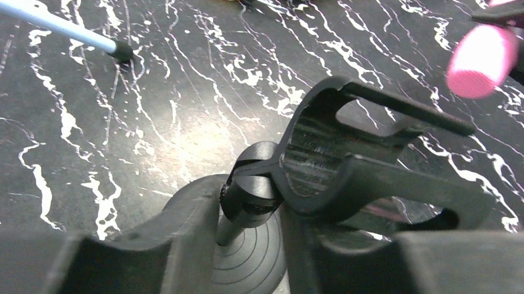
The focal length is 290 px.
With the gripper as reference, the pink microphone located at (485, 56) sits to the right.
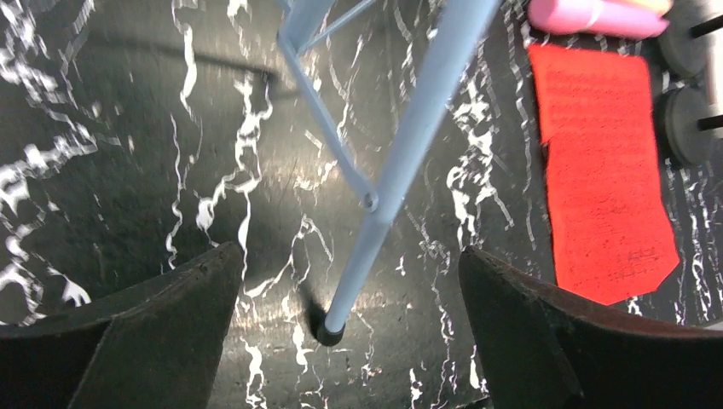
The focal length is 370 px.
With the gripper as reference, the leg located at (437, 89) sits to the right.
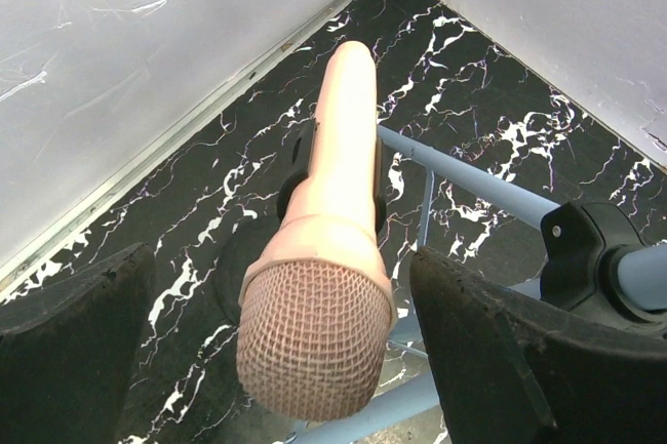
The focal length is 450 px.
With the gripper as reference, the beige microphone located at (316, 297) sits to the right.
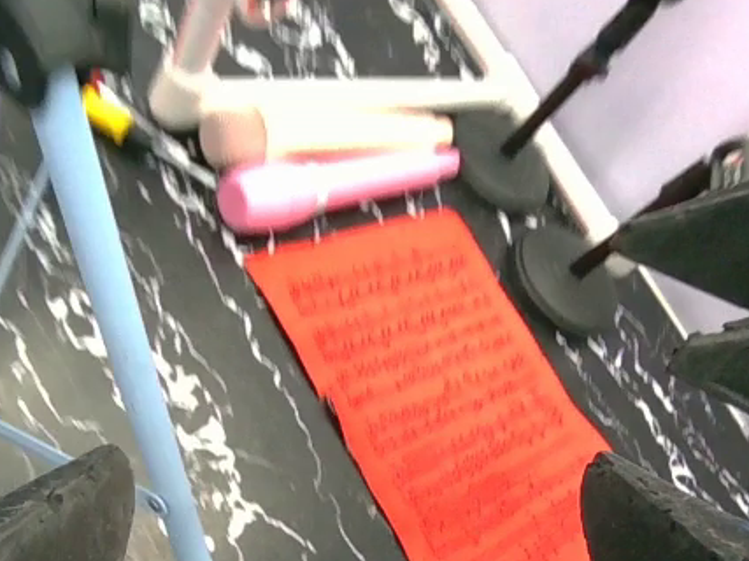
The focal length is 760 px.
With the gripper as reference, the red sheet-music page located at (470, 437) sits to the right.
